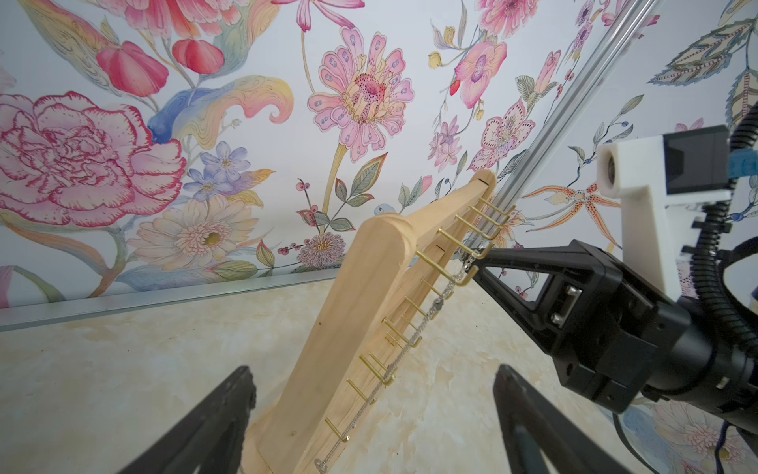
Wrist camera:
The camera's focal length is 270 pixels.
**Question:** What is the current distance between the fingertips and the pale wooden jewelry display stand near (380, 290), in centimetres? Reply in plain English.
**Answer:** Distance is 3.4 centimetres.

